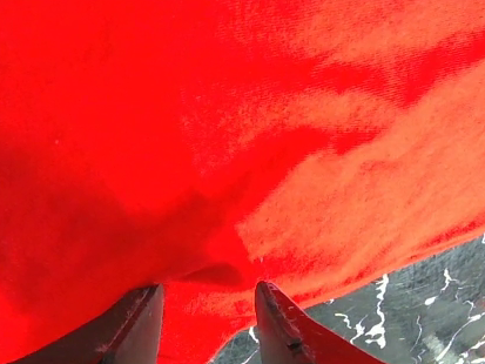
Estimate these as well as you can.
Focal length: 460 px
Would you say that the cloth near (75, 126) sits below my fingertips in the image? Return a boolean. False.
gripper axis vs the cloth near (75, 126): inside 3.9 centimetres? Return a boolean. false
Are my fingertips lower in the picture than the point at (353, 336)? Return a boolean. False.
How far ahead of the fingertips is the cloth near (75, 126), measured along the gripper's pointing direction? Looks like 0.8 centimetres.
